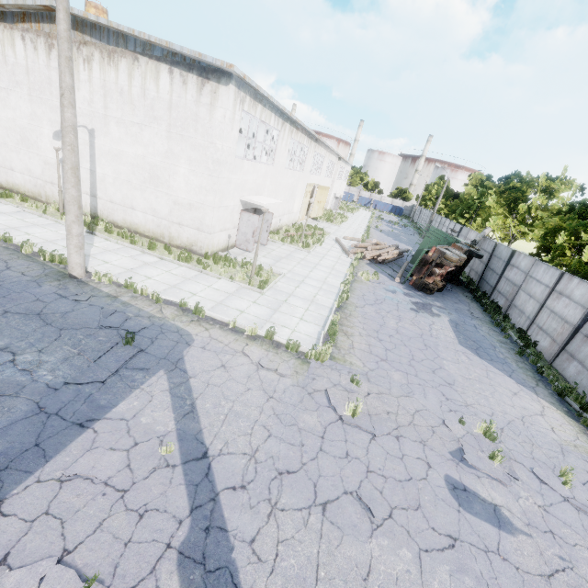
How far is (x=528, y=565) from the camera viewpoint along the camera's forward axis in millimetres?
5109

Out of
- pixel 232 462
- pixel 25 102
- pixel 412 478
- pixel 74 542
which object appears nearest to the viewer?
pixel 74 542

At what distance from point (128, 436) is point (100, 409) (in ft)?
3.04

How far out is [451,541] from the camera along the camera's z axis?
16.9ft

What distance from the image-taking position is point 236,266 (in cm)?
1478

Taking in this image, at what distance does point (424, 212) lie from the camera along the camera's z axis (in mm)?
59000

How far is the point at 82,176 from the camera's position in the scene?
15.4m

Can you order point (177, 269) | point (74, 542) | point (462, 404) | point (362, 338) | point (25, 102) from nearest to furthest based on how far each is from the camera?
point (74, 542)
point (462, 404)
point (362, 338)
point (177, 269)
point (25, 102)

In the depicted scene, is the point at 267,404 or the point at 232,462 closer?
the point at 232,462

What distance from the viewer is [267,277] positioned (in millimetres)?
13664

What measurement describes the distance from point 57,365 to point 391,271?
65.2 feet

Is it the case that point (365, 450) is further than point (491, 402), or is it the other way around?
point (491, 402)

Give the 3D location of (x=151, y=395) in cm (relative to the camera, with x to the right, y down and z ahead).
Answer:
(-313, 223, 645)

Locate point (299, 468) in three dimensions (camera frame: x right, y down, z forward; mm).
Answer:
(98, 3394, 5730)

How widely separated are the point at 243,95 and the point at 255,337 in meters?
11.0

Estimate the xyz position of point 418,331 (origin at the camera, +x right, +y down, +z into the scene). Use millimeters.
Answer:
(5521, 1650, 13039)

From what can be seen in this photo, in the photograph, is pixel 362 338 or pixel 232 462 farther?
pixel 362 338

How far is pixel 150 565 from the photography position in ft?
12.9

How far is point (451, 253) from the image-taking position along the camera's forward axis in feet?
58.4

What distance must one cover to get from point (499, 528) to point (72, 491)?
7.52 metres

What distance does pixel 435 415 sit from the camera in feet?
26.7

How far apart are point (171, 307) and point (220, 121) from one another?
8337 mm

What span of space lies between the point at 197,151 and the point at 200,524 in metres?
13.6
